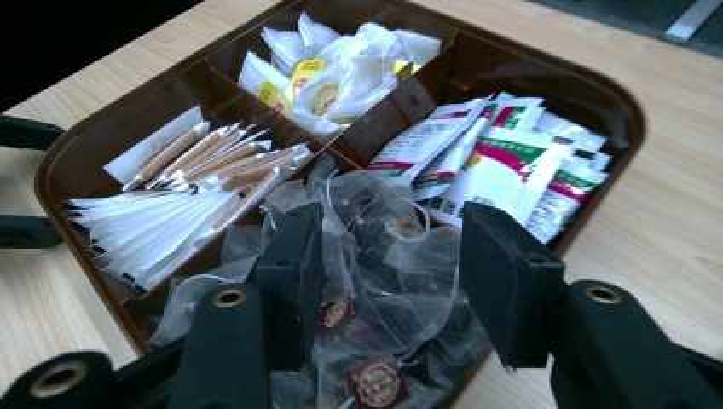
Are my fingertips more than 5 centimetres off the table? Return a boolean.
true

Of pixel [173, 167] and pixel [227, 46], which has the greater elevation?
pixel [227, 46]

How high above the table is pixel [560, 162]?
5.5 centimetres

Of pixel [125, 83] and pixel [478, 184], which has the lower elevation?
pixel [125, 83]

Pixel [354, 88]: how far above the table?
4.8 centimetres

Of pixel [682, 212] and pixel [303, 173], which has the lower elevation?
pixel [682, 212]

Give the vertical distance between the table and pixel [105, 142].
5.0 centimetres

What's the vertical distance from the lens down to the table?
20.5 centimetres

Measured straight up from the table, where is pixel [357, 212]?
5.4 centimetres

